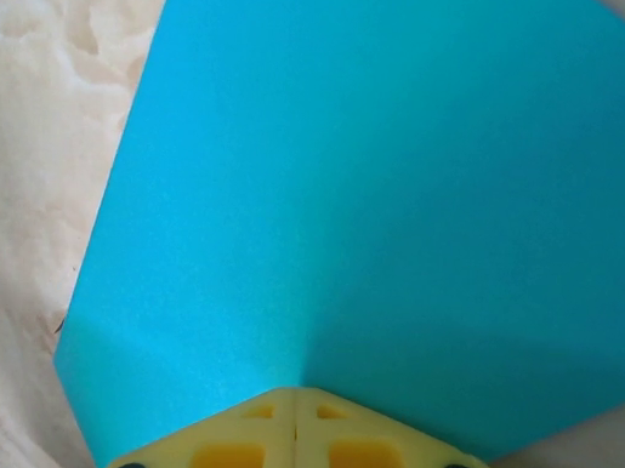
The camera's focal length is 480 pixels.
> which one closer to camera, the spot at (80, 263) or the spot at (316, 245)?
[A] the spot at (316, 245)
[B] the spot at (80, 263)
[A]
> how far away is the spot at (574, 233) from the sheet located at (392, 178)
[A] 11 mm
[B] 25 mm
[B]
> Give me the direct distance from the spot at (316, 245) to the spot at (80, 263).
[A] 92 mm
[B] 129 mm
[A]
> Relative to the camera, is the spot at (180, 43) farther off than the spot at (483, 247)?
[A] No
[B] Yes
[B]
